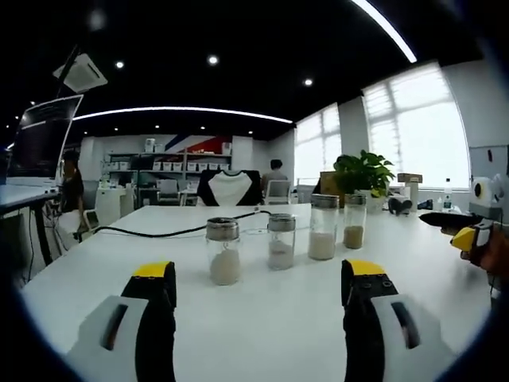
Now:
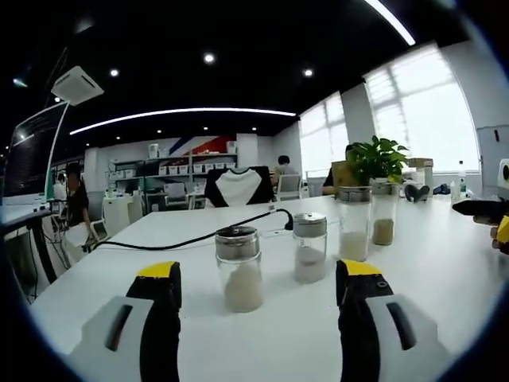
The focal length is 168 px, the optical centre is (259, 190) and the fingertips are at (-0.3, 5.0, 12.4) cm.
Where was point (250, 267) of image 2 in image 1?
[231, 250]
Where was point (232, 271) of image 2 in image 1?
[217, 253]
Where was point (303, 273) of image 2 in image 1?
[275, 260]
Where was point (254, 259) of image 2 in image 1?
[235, 241]
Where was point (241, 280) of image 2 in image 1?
[224, 260]
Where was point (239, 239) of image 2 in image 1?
[224, 225]
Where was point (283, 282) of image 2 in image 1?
[259, 267]
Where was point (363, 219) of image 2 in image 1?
[331, 223]
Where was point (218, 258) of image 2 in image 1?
[207, 239]
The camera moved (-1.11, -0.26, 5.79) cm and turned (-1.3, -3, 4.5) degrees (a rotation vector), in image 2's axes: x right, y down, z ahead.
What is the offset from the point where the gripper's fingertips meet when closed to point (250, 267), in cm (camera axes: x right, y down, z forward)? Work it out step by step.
Same point in image 1: (231, 250)
Lens distortion: too large to triangulate
Depth ≈ 14.8 cm
Right of the camera ≈ -0.9 cm
Down from the camera ≈ 7.4 cm
Offset = (right, down, depth) - fingertips = (-0.9, 7.4, 14.8) - (-0.3, 5.0, 12.4) = (-0.6, 2.4, 2.4) cm
Would the fingertips close on that exact spot? no
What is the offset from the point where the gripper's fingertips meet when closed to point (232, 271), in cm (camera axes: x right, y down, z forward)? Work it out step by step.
Same point in image 1: (217, 253)
Lens distortion: too large to triangulate
Depth ≈ 14.4 cm
Right of the camera ≈ -2.6 cm
Down from the camera ≈ 7.7 cm
Offset = (right, down, depth) - fingertips = (-2.6, 7.7, 14.4) - (-0.3, 5.0, 12.4) = (-2.3, 2.7, 2.0) cm
Would the fingertips close on that exact spot? no
